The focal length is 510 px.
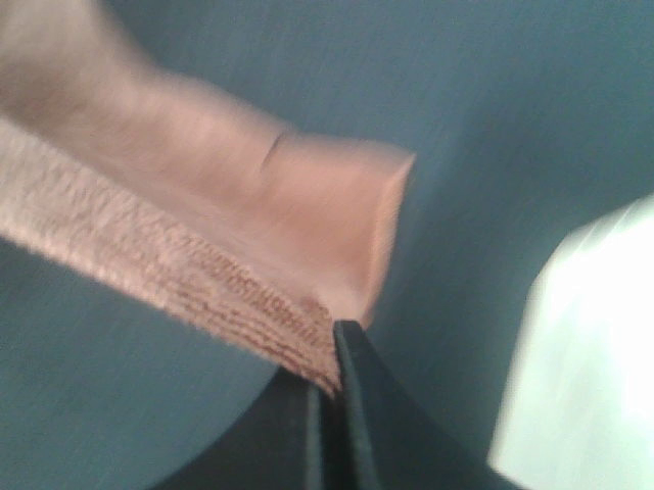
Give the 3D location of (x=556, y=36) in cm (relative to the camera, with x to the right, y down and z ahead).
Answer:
(17.9, -15.0, 40.4)

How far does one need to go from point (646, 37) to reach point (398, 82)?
0.211 m

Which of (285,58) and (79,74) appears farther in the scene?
(285,58)

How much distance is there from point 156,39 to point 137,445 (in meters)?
0.267

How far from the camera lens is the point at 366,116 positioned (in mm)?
376

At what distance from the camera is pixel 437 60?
15.47 inches

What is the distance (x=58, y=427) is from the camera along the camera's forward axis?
0.955 feet

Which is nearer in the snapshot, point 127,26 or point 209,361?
point 209,361

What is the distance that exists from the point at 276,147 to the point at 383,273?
0.113 metres

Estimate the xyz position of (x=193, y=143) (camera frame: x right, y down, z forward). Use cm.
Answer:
(-9.0, -5.6, 34.5)

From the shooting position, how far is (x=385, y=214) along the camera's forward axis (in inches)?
13.86

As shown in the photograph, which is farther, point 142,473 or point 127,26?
point 127,26

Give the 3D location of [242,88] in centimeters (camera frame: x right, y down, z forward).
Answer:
(-6.0, -9.9, 36.4)

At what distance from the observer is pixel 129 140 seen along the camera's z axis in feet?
1.117

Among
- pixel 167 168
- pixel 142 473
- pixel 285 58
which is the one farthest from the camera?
pixel 285 58

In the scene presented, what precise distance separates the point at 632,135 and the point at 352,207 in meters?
0.224

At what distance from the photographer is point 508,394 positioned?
13.27 inches

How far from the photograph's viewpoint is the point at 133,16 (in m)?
0.364

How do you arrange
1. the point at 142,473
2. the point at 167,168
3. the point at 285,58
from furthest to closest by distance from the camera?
the point at 285,58 → the point at 167,168 → the point at 142,473

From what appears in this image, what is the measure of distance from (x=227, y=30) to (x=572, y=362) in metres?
0.333

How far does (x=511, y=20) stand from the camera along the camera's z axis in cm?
40.3

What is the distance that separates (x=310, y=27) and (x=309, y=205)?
0.467 ft

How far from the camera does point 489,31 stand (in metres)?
0.399
